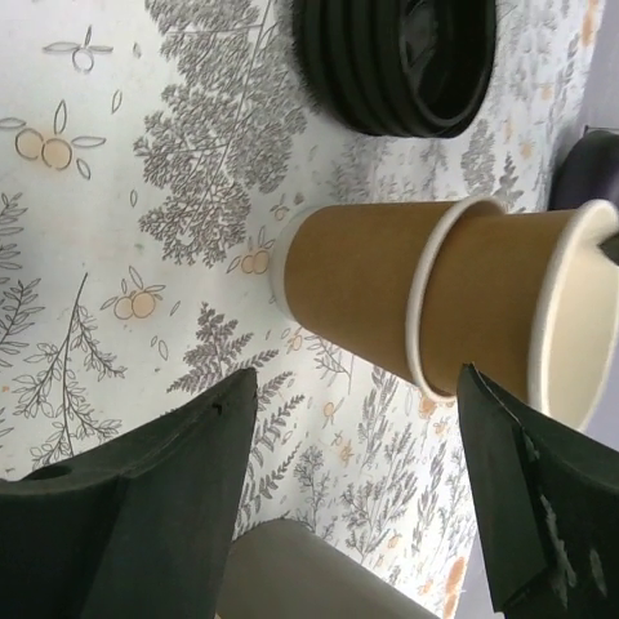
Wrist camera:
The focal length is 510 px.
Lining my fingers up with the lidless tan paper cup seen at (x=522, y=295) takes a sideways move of 5.1 centimetres to the right.
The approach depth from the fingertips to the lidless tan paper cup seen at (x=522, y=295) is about 2.4 centimetres.
